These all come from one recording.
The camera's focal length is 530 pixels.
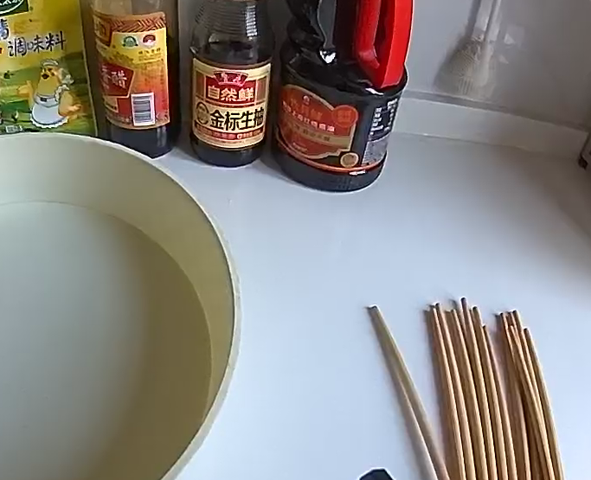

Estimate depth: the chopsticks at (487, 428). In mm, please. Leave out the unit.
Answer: 320
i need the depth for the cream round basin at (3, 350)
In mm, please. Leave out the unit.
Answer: 274
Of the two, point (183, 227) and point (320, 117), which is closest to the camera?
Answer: point (183, 227)
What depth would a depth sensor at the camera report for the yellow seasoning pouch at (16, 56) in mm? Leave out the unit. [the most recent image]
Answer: 394
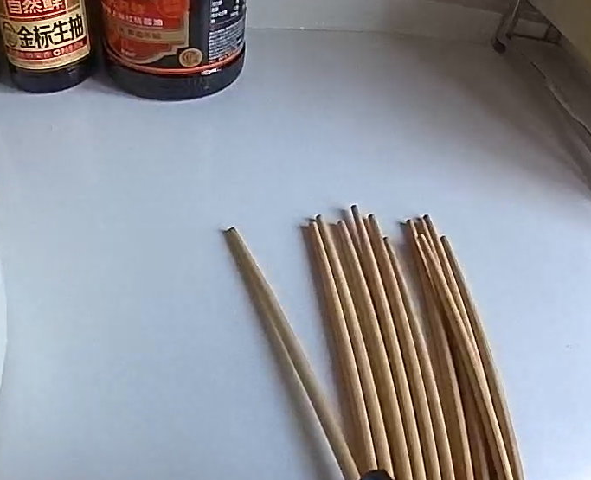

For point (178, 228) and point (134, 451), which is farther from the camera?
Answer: point (178, 228)
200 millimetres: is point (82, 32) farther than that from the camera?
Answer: yes
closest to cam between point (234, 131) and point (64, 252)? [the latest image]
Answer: point (64, 252)
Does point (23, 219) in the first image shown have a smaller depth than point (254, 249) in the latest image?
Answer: no
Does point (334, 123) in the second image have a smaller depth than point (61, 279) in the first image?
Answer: no
